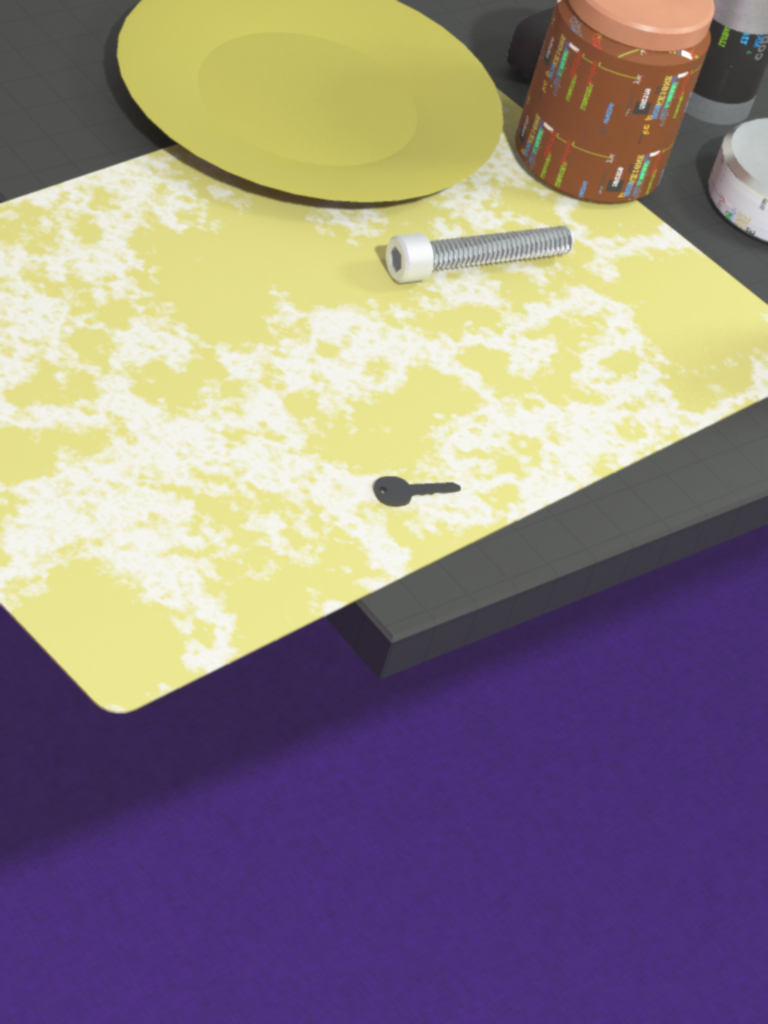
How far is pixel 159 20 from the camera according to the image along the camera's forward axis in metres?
1.528

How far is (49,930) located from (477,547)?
1.014 meters

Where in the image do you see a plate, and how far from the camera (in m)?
[314,93], 1.526 m

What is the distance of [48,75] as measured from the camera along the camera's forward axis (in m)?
1.491

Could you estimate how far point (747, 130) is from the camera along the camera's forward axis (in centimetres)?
154.3

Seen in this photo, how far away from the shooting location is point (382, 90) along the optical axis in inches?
60.78

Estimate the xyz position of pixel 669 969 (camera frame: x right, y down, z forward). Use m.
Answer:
(0.244, 0.390, 2.314)

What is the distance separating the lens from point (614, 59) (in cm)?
144.8

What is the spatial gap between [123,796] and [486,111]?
957 mm

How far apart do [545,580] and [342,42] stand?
16.85 inches

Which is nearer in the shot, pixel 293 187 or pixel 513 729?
pixel 293 187

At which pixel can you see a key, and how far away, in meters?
(405, 491), 1.301 meters

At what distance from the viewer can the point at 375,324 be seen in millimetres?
1394

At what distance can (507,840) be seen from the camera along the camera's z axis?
2379 millimetres

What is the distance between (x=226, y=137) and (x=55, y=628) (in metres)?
0.383

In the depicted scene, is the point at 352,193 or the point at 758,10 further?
the point at 758,10

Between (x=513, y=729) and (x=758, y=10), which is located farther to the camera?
(x=513, y=729)

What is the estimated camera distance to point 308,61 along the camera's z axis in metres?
1.548

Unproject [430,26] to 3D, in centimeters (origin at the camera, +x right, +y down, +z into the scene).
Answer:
(2.7, -28.3, 158.3)
